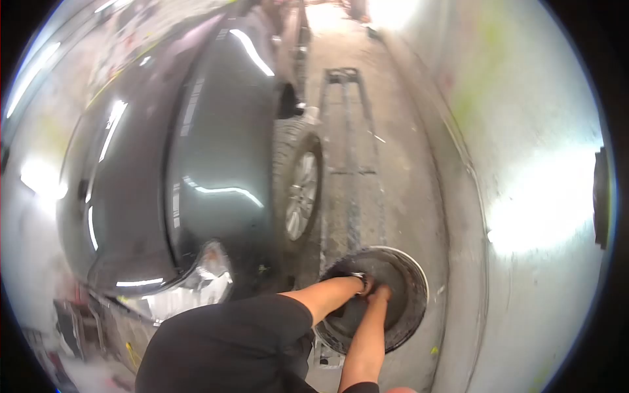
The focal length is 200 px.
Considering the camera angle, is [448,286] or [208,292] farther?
[448,286]

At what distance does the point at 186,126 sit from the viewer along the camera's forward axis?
13.33 inches

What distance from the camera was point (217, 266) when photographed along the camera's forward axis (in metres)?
0.467

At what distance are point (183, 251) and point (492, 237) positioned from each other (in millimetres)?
1033

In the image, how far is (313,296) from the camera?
29.7 cm

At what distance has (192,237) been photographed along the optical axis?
348 mm

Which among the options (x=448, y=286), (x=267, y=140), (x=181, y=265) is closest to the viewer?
(x=181, y=265)

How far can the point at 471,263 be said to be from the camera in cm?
69.2

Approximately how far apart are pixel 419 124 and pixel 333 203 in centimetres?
93.0

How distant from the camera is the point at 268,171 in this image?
1.593ft

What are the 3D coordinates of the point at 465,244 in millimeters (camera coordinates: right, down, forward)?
(895, 249, 791)

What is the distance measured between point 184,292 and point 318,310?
36.9 cm

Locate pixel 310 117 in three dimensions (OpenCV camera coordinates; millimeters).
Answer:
(83, -662, 1554)

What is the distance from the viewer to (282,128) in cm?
76.8

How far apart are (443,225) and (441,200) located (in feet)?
0.546

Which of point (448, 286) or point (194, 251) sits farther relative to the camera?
point (448, 286)

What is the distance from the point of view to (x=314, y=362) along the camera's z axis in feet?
1.931

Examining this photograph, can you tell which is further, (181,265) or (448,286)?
(448,286)

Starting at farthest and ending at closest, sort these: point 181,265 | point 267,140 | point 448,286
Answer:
1. point 448,286
2. point 267,140
3. point 181,265

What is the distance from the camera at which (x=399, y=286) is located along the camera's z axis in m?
0.536

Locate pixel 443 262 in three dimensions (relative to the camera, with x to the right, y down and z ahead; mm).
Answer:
(900, 402, 975)

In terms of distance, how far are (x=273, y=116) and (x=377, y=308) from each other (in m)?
0.584

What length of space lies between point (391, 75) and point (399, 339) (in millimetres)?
1897
